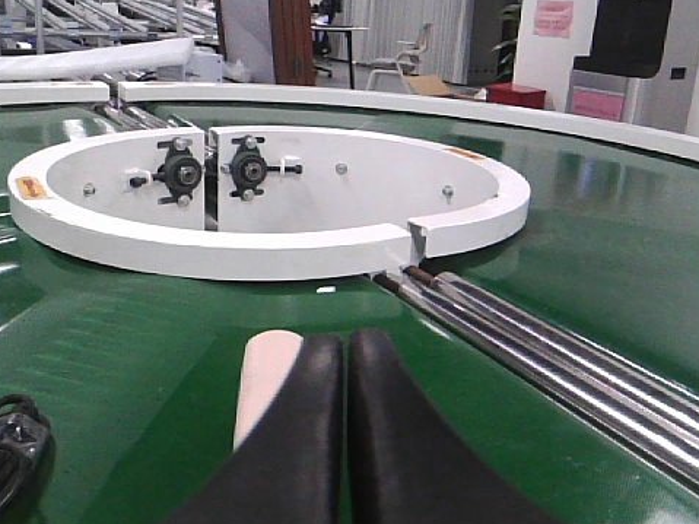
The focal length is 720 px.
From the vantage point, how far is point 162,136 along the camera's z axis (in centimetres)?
107.9

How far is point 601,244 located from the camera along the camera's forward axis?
2.779 feet

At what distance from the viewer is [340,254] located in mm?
669

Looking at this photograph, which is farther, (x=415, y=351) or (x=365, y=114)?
(x=365, y=114)

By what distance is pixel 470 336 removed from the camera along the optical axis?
0.598m

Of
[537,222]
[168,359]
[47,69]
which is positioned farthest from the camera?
[47,69]

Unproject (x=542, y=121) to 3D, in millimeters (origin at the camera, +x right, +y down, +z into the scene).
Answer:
(426, -311, 1579)

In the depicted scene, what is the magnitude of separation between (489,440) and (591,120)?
4.003 ft

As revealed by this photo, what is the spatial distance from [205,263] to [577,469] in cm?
35.5

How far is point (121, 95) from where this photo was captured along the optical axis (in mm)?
1574

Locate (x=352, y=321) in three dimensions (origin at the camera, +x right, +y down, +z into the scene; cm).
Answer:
(0.2, 5.0, 60.5)

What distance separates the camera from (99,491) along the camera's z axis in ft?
1.300

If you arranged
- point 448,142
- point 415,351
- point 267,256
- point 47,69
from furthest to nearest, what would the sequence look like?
point 47,69, point 448,142, point 267,256, point 415,351

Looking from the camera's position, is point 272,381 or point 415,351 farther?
point 415,351

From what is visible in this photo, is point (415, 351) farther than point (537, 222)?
No

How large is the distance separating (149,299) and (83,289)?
61 mm

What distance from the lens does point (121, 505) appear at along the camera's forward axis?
15.23 inches

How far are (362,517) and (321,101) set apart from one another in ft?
5.635

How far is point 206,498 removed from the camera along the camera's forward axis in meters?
0.076

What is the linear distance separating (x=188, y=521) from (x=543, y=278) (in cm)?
69.8

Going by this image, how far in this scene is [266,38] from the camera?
217.1cm

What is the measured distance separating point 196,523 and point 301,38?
2217 mm

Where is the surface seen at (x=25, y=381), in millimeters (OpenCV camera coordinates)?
(-216, 79, 487)
